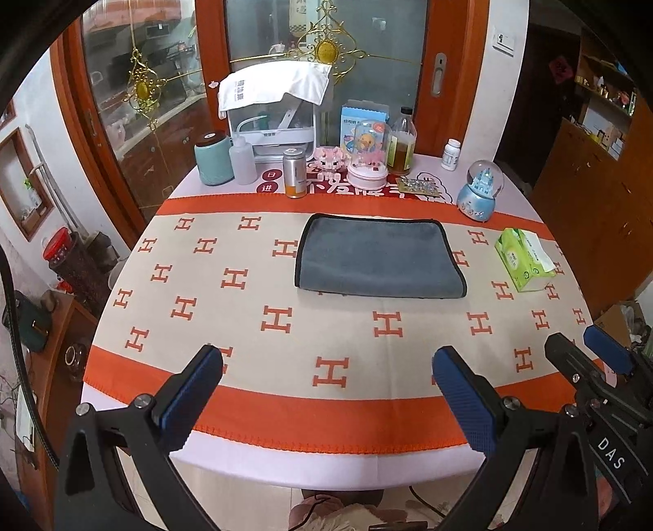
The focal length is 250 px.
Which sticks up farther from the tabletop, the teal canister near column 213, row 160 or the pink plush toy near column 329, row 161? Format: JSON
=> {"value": "teal canister"}
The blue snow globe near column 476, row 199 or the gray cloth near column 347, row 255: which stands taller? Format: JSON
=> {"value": "blue snow globe"}
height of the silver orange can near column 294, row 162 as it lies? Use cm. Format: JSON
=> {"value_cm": 11.1}
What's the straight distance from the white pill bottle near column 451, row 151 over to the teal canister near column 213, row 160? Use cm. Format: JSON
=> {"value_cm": 69.8}
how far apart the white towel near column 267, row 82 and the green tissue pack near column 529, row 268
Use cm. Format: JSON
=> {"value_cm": 72.8}
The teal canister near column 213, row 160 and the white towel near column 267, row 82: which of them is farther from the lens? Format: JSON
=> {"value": "teal canister"}
